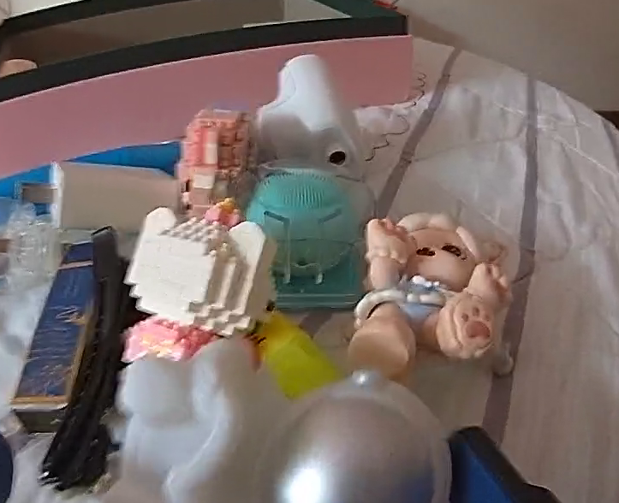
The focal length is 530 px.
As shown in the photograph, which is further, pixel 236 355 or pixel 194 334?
pixel 194 334

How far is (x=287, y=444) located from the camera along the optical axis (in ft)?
0.314

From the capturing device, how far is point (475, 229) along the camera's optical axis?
0.723 ft

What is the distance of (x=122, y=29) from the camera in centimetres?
44.6

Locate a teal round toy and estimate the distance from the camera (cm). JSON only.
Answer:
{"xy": [309, 223], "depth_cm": 18.5}

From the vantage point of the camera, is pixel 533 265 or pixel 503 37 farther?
pixel 503 37

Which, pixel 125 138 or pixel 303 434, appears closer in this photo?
pixel 303 434

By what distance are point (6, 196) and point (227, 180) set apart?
4.24 inches

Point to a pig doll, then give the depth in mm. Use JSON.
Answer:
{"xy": [433, 292], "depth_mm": 142}

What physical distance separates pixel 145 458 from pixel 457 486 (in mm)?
64

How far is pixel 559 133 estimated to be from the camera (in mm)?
305

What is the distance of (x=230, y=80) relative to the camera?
28.9cm

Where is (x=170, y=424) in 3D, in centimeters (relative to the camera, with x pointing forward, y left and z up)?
(9.2, 2.5, -3.2)

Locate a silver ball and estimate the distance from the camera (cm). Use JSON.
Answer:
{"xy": [356, 488], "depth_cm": 9.0}

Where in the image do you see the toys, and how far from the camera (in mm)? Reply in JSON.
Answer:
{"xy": [299, 363], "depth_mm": 141}

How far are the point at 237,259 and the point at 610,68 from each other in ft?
8.281

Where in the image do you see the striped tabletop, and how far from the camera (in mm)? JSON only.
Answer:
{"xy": [579, 198], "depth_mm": 243}

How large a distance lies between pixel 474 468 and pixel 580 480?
0.193 feet

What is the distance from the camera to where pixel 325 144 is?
23.1 cm

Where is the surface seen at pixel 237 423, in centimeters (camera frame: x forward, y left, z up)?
(8.8, 1.2, -3.0)

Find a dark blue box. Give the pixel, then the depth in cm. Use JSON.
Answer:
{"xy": [56, 334], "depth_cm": 14.9}

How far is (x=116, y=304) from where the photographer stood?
15.7 cm

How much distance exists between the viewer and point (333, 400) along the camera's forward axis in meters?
0.101
